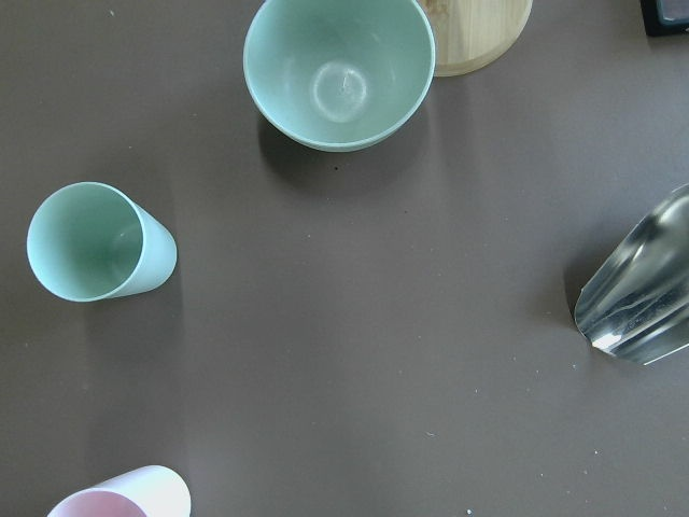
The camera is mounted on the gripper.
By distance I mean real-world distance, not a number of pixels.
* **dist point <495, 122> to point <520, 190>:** 0.06 metres
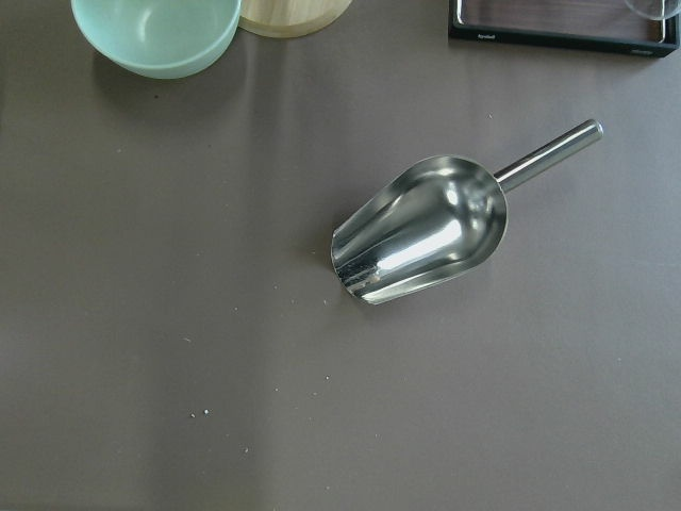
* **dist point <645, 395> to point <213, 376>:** 0.37 metres
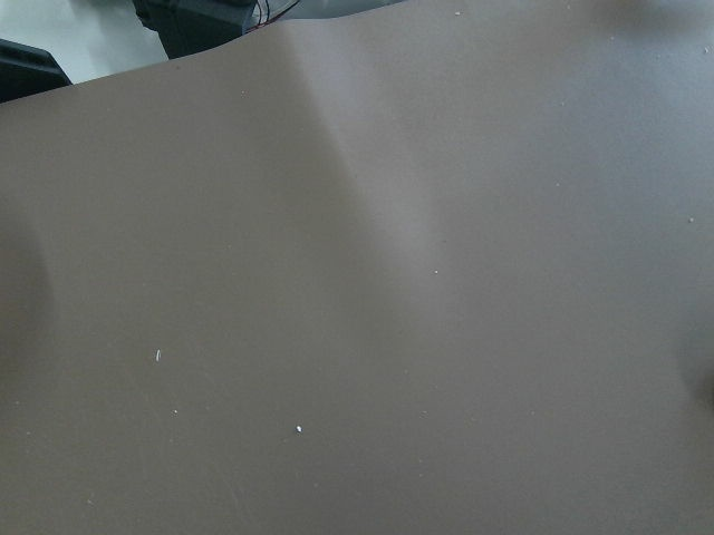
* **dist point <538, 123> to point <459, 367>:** 0.20 metres
